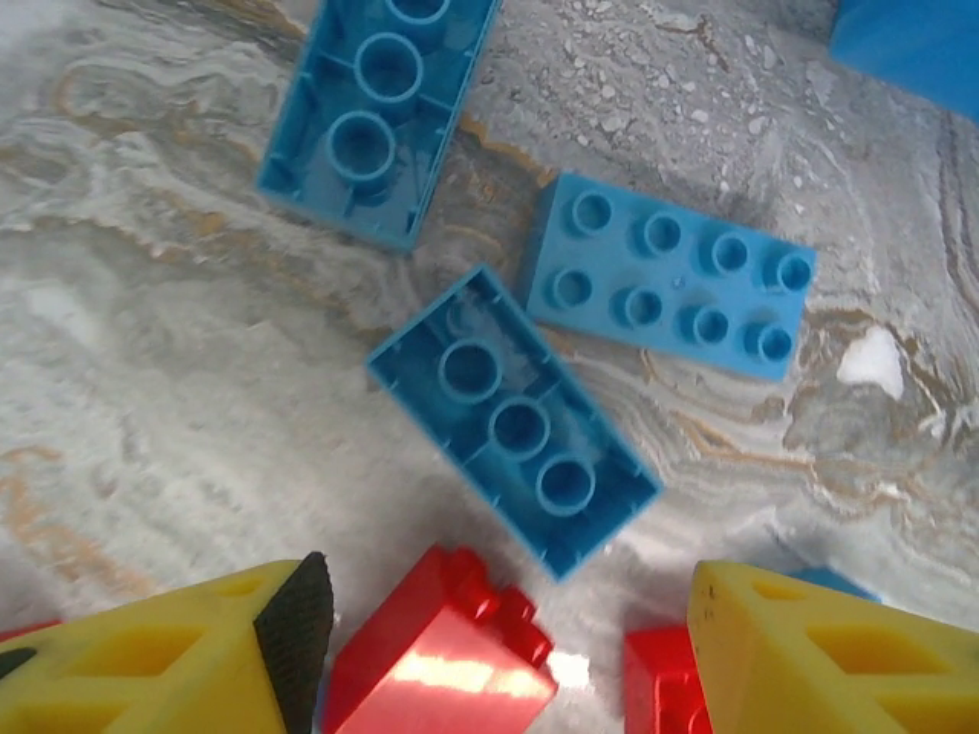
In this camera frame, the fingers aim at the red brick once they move down.
